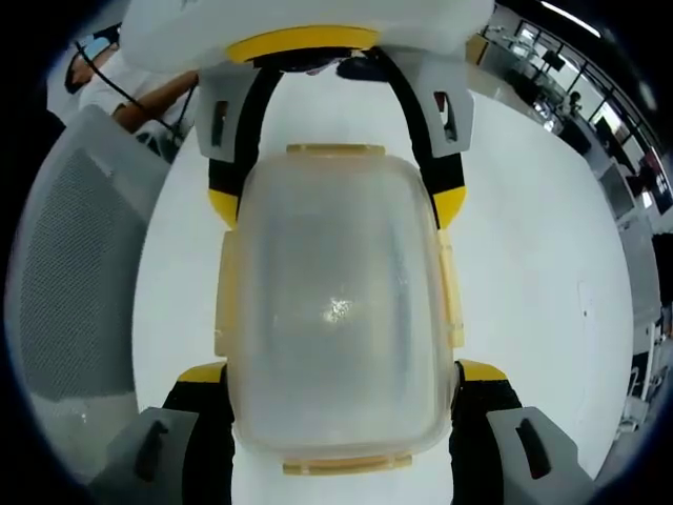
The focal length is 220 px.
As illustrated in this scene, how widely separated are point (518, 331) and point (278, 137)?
34.6cm

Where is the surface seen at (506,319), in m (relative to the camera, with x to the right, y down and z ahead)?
(0.167, 0.061, 0.173)

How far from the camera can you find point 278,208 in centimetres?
11.0

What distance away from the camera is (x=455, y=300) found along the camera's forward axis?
0.11 meters

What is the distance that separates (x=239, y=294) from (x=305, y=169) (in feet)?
0.25

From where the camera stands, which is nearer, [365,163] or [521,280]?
[365,163]

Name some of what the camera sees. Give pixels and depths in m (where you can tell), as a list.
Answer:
- chair [75, 274]
- container [337, 305]: 0.101 m

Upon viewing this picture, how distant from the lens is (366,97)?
268mm

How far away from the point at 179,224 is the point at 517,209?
0.40 metres

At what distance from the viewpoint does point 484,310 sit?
0.17 meters

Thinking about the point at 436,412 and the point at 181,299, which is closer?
the point at 436,412

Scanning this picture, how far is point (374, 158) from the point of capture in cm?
12.6

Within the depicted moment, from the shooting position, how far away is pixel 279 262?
0.338 feet

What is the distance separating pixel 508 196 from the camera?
0.744ft

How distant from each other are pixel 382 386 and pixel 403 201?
98 millimetres

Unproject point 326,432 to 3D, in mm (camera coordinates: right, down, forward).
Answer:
(-6, 79, 79)

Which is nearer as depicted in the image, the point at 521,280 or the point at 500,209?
the point at 521,280

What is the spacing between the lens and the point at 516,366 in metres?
0.16
